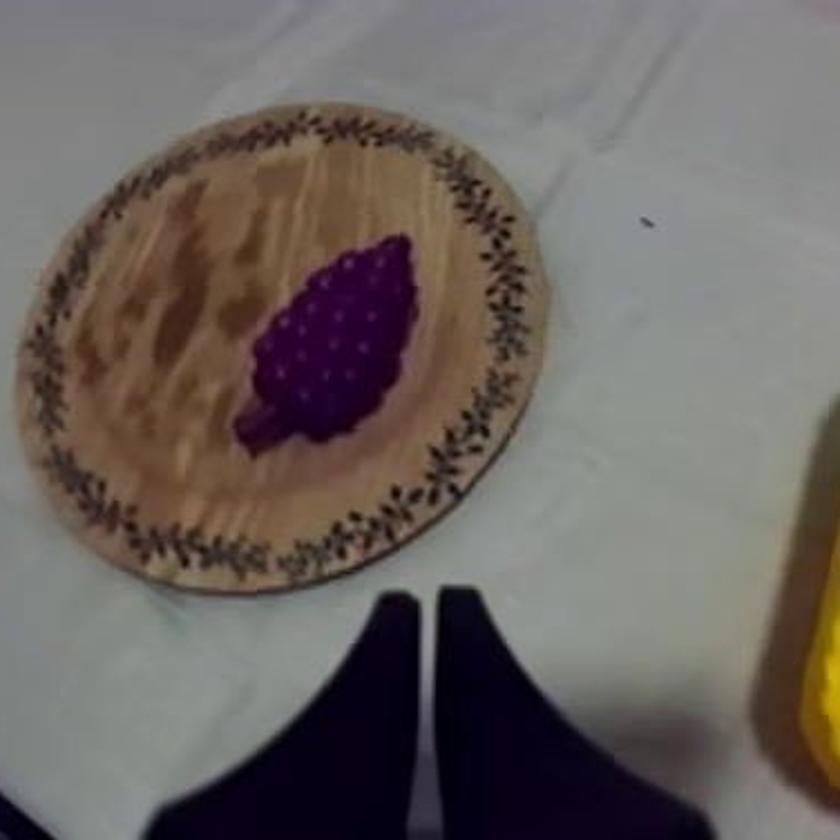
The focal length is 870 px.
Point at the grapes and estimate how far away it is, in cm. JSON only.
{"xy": [336, 338], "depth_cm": 40.4}
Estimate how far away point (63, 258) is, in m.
0.494
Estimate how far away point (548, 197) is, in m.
0.485
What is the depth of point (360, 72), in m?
0.542
